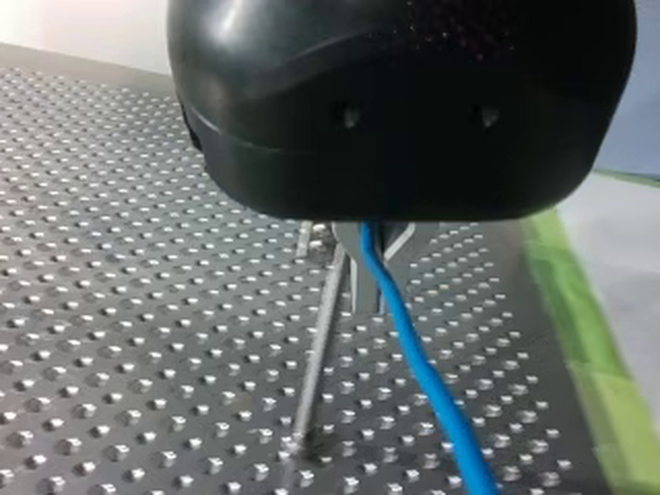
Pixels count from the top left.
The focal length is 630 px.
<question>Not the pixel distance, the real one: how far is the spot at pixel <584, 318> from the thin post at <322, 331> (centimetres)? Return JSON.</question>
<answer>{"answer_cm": 24.9}</answer>
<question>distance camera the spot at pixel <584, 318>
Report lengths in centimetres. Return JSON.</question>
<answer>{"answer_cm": 42.6}</answer>
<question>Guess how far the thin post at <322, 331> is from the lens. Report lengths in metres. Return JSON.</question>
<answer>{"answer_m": 0.251}</answer>
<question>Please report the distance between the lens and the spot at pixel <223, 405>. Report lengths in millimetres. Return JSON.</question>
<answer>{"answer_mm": 300}</answer>
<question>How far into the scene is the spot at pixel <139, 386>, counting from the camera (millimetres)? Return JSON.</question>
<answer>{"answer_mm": 300}</answer>
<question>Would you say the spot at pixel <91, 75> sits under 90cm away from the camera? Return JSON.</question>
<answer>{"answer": true}</answer>
